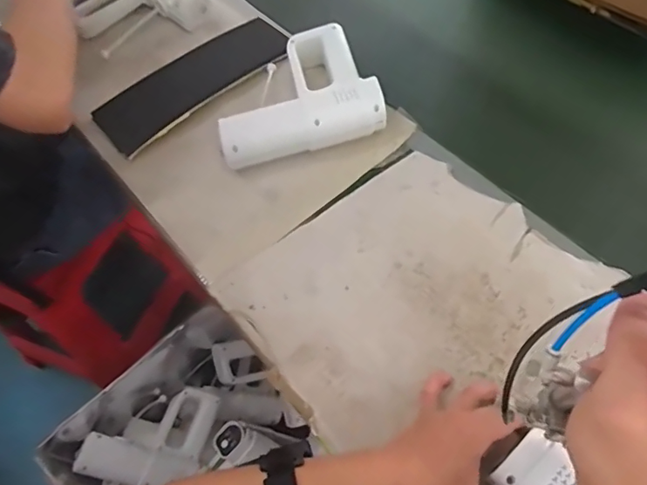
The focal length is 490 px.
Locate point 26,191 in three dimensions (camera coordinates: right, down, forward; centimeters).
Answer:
(-45.1, -7.7, 74.5)

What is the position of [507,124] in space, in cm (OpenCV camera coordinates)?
(30.4, -19.5, 80.9)

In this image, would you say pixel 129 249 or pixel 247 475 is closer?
pixel 247 475

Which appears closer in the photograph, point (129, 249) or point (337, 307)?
point (337, 307)

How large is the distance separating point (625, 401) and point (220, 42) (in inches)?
28.55

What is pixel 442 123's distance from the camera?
804 millimetres

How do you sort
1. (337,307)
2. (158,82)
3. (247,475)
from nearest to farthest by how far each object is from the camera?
(247,475)
(337,307)
(158,82)

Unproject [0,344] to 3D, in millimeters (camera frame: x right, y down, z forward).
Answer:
(-858, 270, 1304)

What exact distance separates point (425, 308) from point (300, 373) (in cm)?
15.0

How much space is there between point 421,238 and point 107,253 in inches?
28.36

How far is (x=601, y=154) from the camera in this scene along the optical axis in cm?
79.3

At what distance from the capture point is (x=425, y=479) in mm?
387

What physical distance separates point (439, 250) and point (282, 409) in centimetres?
63.5

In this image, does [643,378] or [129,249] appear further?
[129,249]

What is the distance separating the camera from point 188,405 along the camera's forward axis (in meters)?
0.98

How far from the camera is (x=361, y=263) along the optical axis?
561 millimetres

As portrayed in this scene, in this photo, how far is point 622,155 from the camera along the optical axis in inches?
30.79

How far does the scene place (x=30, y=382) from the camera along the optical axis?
1312 mm

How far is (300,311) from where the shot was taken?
0.53m

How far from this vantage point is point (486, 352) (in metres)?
0.50

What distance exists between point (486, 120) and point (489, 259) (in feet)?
1.15

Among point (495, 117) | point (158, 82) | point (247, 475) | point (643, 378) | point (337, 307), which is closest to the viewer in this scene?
point (643, 378)

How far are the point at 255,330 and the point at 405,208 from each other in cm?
22.9
